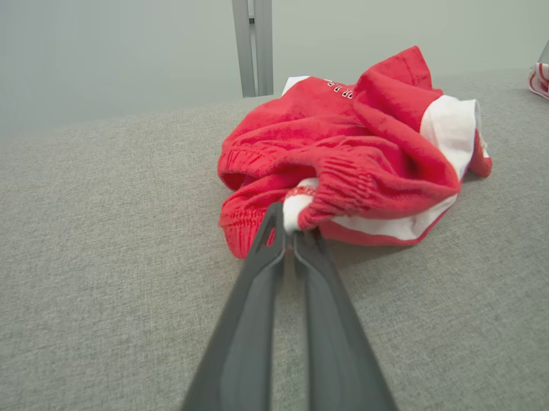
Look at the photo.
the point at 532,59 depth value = 82 cm
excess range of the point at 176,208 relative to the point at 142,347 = 6 cm
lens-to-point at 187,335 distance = 15 cm
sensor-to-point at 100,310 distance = 16 cm
